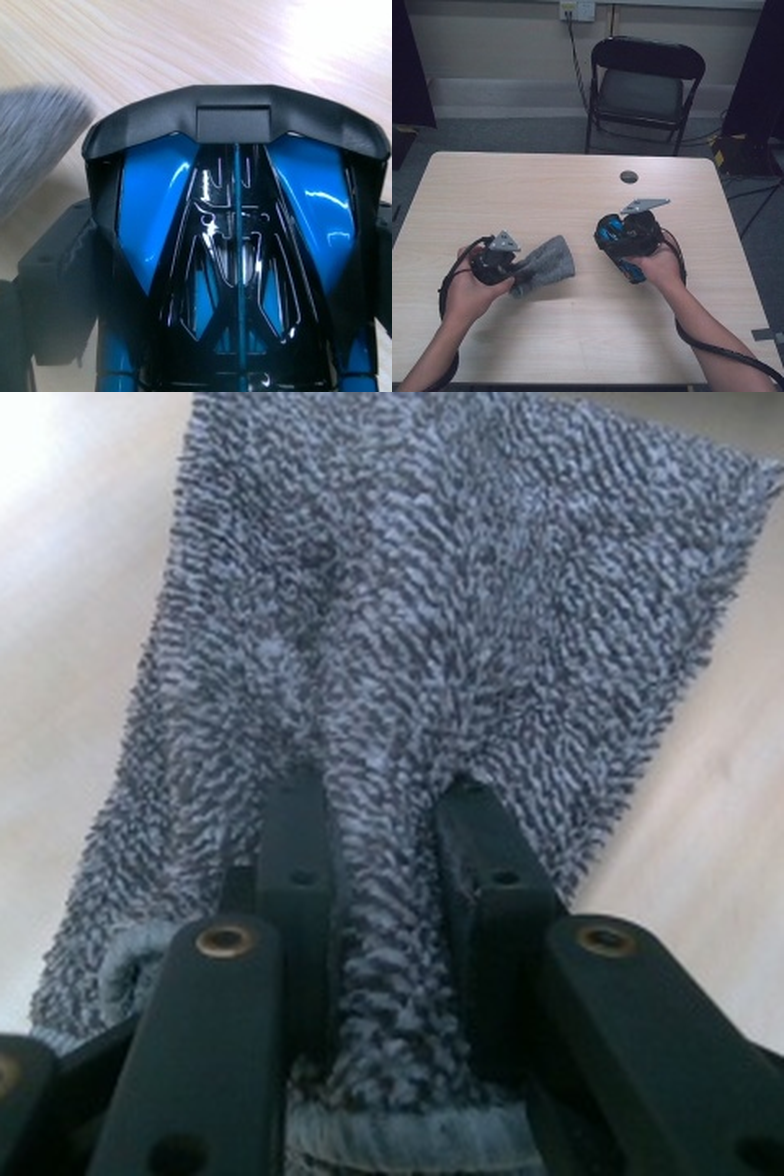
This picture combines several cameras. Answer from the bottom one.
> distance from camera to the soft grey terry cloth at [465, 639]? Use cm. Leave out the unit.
10.0
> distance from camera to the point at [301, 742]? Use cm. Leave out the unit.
9.8
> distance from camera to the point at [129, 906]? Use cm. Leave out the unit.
10.7
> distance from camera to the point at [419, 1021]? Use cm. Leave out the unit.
8.0
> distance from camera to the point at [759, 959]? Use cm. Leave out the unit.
16.0
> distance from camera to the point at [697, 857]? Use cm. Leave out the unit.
16.7
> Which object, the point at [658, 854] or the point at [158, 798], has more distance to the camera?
point at [658, 854]
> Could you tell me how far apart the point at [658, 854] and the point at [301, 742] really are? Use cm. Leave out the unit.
10.0
